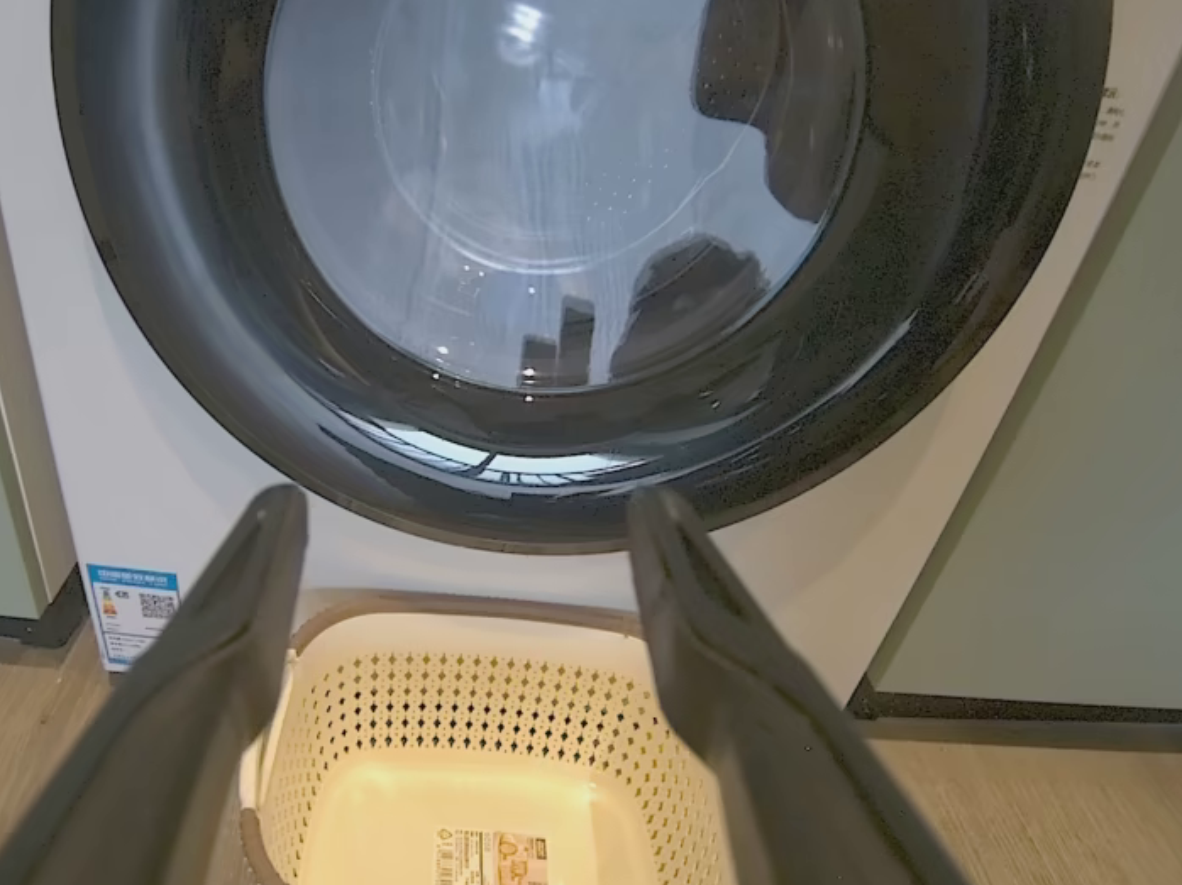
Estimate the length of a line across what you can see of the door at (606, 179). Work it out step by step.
Real size ≈ 46.9 cm
Edges: (73, 179), (1076, 179)
Size in pixels = 1076 - 73 = 1003 px
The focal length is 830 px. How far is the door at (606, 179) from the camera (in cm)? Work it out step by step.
Distance = focal length · real size / size in pixels = 830 · 46.9 / 1003 = 38.8 cm
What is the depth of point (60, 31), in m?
0.368
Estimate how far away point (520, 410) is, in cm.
49.1
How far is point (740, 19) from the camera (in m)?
0.384
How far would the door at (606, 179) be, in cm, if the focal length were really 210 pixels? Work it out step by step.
Distance = focal length · real size / size in pixels = 210 · 46.9 / 1003 = 9.8 cm
